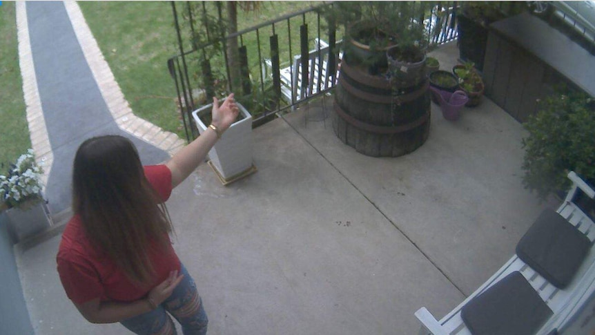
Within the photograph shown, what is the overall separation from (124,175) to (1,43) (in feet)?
20.9

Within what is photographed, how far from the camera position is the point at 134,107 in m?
5.10

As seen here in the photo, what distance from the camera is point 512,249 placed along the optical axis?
289 cm

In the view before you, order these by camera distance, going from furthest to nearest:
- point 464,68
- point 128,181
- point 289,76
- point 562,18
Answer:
point 289,76
point 464,68
point 562,18
point 128,181

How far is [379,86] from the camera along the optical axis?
3145mm

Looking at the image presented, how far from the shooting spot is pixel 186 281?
6.57 feet

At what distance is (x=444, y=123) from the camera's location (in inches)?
147

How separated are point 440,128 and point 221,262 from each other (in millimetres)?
1849

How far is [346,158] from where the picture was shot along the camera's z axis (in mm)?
3467

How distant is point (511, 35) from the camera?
3535 mm

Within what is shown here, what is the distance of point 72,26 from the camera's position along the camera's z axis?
686 cm

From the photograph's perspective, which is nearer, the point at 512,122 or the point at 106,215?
the point at 106,215

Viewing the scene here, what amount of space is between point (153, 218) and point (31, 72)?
17.0 feet

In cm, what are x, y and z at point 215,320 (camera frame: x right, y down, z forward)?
(-41, 77, 260)

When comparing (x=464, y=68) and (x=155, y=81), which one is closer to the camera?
(x=464, y=68)

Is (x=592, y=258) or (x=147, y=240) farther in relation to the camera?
(x=592, y=258)

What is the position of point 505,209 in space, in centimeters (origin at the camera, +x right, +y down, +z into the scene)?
(125, 25, 311)

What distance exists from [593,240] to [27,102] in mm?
5225

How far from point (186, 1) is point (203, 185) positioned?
3.67 ft

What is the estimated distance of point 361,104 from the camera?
328 centimetres

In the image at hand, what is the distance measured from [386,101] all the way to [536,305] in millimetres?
1475

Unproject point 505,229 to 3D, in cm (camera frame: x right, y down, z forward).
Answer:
(121, 36, 299)

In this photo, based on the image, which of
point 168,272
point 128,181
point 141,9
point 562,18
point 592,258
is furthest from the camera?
point 141,9
